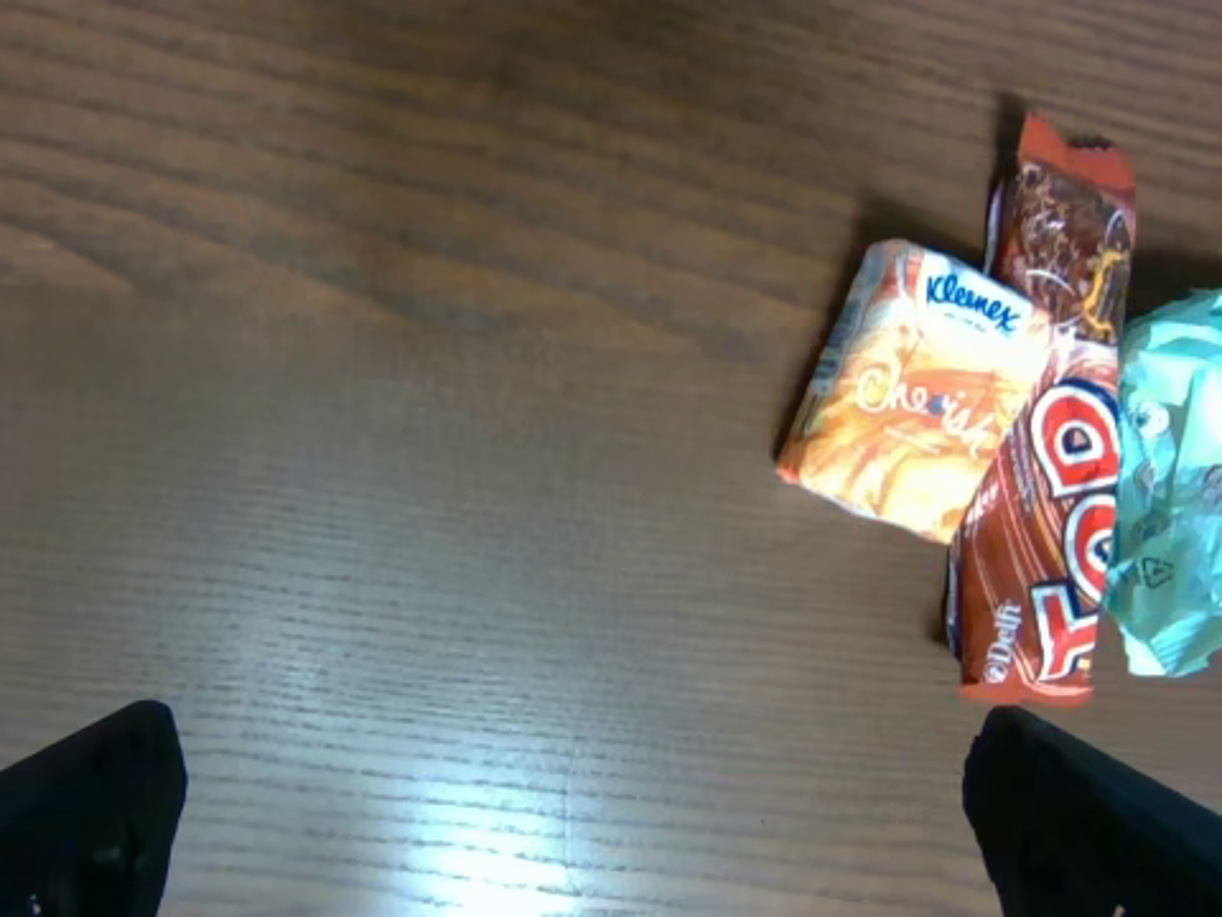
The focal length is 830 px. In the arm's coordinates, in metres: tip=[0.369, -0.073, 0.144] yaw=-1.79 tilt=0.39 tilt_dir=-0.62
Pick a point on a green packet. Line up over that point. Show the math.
Green packet: pixel (1207, 419)
Going straight down, the gripper lands at: (486, 520)
Error right in the picture ~ 0.207 m
Error up in the picture ~ 0.034 m
Picture right, in the arm's axes = (cos(yaw), sin(yaw)) = (cos(-1.79), sin(-1.79)) = (-0.217, -0.976)
Picture up, in the arm's axes = (-sin(yaw), cos(yaw)) = (0.976, -0.217)
Move = error right * picture right + error up * picture up = 0.207 * (-0.217, -0.976) + 0.034 * (0.976, -0.217) = (-0.012, -0.209) m
New position = tip + move = (0.369, -0.073) + (-0.012, -0.209) = (0.357, -0.282) m
Distance to move = sqrt((-0.012)**2 + (-0.209)**2) = 0.209 m
Lined up before the move (within 0.02 m)? 0.209 >= 0.02, so no
